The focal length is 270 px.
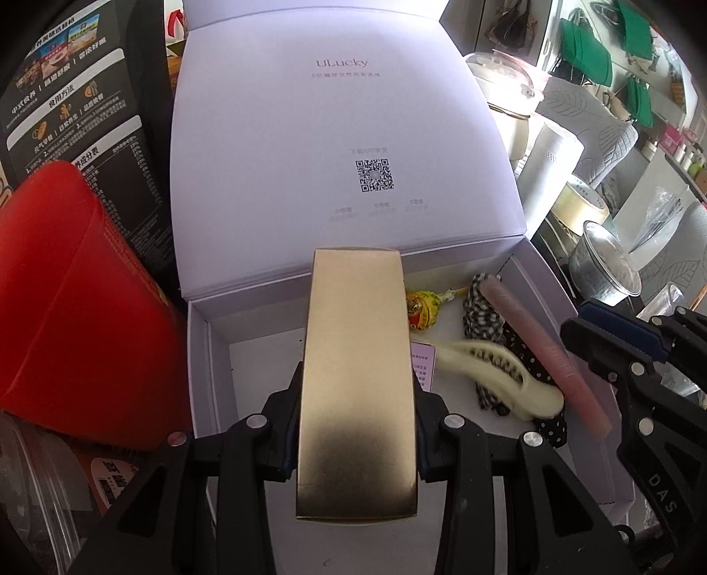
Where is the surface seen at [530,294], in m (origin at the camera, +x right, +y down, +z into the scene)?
(0.128, -0.004, 0.166)

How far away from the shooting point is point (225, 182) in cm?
11.8

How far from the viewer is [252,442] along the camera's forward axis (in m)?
0.07

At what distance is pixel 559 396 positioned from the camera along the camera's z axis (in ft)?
0.40

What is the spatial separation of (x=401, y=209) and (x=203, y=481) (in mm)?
149

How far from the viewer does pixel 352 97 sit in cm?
12.8

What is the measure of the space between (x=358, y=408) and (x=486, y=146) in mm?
179

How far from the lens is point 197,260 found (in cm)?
11.7

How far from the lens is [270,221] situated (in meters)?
0.12

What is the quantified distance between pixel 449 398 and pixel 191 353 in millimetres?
147

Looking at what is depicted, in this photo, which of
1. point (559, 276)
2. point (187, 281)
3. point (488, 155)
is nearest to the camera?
point (187, 281)

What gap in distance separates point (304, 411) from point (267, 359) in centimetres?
9.4

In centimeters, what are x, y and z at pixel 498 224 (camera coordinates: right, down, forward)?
(9.5, -4.8, 15.3)

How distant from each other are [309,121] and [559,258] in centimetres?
28.3

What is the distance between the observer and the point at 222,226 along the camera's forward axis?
0.12m

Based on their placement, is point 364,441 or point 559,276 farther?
point 559,276

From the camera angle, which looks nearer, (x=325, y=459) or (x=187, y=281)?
(x=325, y=459)

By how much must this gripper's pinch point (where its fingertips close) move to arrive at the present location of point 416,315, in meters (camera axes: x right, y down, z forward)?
(0.039, -0.025, 0.029)

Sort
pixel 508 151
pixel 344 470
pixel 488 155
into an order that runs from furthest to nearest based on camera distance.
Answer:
pixel 508 151
pixel 488 155
pixel 344 470

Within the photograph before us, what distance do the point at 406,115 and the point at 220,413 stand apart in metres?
0.20

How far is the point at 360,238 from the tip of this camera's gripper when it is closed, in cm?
6.6

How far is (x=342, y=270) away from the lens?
0.10m

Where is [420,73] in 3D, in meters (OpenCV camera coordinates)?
(0.048, -0.158, 0.136)

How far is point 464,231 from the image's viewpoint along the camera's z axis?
147 mm

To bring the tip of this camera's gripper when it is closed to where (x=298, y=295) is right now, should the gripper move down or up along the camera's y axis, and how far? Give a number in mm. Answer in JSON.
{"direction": "up", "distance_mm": 37}

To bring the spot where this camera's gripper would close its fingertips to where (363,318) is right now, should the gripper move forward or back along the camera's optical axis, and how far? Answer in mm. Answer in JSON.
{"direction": "back", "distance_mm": 37}

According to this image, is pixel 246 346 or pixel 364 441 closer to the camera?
pixel 364 441
